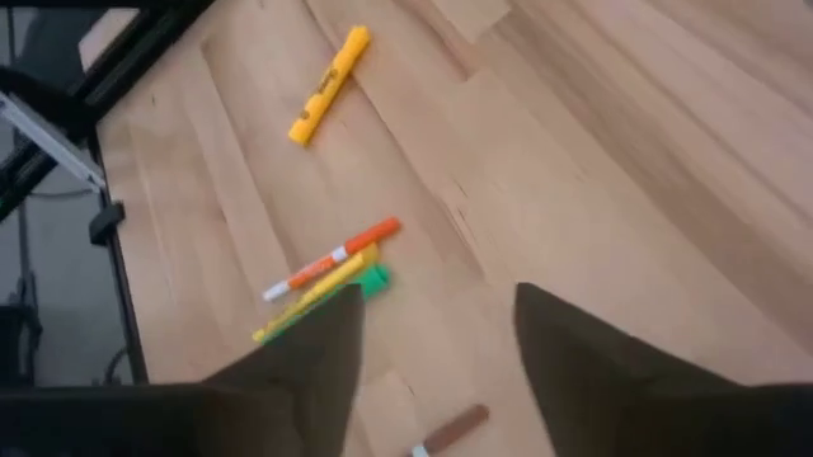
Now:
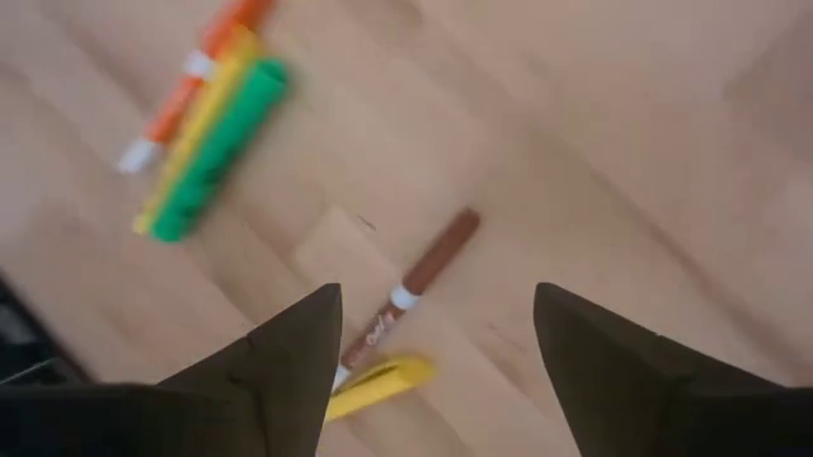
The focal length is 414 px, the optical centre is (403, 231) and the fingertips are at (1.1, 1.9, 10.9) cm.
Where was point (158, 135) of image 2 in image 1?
[292, 284]
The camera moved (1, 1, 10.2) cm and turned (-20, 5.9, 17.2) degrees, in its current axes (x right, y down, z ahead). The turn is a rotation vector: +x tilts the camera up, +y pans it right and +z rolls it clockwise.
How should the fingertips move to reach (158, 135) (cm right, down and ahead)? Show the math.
In image 1: (292, 284)
Lens distortion: small
With the camera's turn undone = (292, 284) rotated by (20, -5.9, -17.2) degrees = (244, 178)
Shift in x = 244 − 158 = 86 px
Pixels from centre = 244 − 403 = -159 px
Depth = (focal length × move right − pixels from centre × move ahead) / shift = (414 × 1 − (-159) × 10.2) / 86 = (414 − (-1621.8)) / 86 = 2035.8 / 86 = 23.7 cm
Right of the camera = (x − centre x) × depth / focal length = (158 − 403) × 23.7 / 414 = -14.0 cm
Down from the camera = (y − centre y) × depth / focal length = (135 − 231) × 23.7 / 414 = -5.5 cm
From the fingertips = (right, down, depth) − fingertips = (-14.0, -5.5, 23.7) − (1.1, 1.9, 10.9) = (-15.1, -7.4, 12.8) cm
Is that point where the fingertips would close? no
